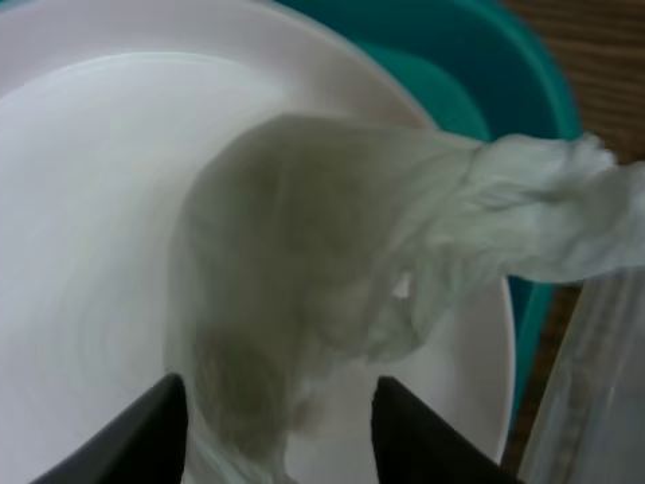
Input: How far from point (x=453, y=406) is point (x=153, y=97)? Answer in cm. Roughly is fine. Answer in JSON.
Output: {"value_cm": 12}
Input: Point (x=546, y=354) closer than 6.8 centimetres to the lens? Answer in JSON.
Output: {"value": false}
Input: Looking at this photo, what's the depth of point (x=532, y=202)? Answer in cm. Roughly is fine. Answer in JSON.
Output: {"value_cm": 12}
